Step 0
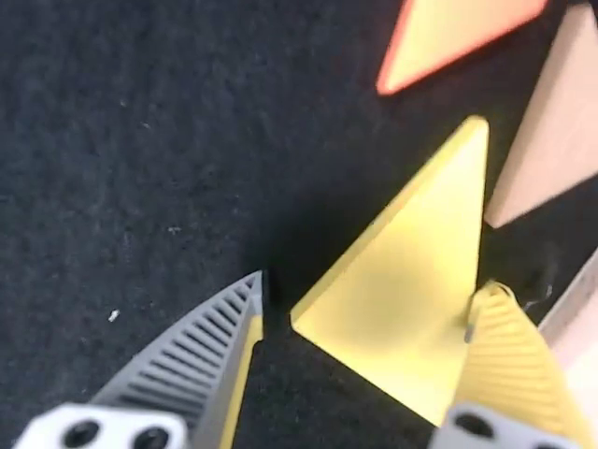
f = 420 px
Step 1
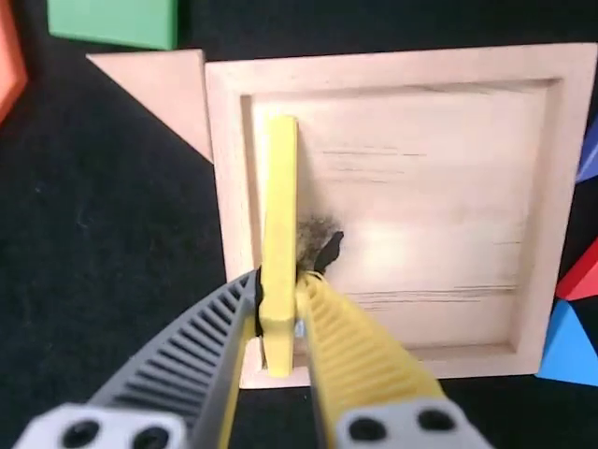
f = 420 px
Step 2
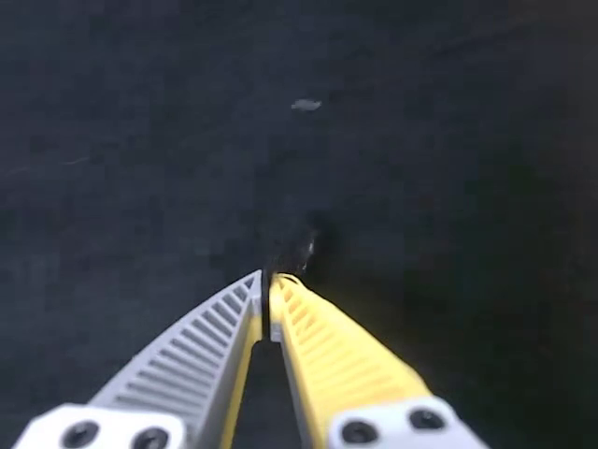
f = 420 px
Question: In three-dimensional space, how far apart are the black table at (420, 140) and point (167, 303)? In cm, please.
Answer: 10 cm

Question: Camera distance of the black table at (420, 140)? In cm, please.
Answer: 15 cm

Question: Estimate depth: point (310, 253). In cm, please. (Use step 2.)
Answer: 14 cm

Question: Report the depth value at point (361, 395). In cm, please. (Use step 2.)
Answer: 8 cm

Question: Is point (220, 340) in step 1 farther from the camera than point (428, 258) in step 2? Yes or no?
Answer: no

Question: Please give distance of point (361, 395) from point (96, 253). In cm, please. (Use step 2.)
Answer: 10 cm

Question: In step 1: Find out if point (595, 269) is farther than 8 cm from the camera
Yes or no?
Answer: yes

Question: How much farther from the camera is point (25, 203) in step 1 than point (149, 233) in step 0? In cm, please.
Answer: 4 cm

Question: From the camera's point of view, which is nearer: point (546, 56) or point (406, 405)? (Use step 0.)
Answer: point (546, 56)

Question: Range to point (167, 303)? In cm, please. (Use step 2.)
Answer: 14 cm

